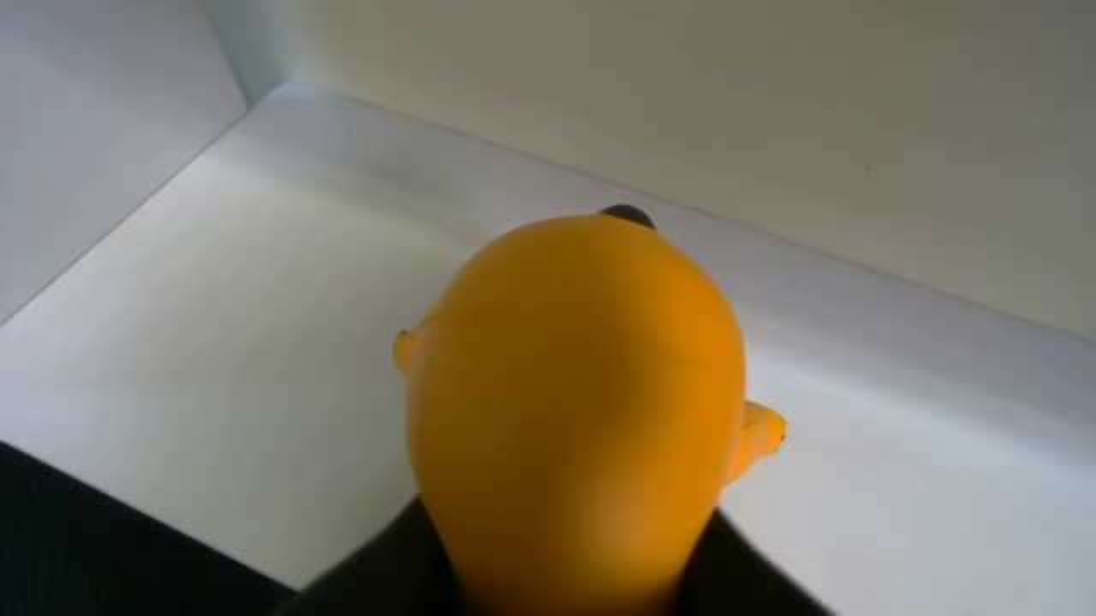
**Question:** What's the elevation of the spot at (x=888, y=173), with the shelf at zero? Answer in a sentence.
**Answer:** Its height is 45 mm.

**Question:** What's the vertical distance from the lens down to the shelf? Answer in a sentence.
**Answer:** It's 175 mm up.

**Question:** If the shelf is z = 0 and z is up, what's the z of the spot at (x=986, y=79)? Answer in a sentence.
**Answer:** Its height is 84 mm.

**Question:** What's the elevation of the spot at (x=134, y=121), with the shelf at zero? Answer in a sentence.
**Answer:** It's 25 mm up.

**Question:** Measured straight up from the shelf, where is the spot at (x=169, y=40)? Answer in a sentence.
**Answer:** Its height is 42 mm.

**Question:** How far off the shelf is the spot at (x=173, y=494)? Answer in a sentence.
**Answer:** Its height is 0 mm.

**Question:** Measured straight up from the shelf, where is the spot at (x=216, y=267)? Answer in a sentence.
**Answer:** Its height is 0 mm.

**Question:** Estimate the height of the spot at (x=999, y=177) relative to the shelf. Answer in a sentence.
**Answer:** Its height is 55 mm.

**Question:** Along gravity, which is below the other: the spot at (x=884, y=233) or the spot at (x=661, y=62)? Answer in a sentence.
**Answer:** It's the spot at (x=884, y=233).

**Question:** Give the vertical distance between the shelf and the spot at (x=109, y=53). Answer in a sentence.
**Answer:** It's 50 mm up.

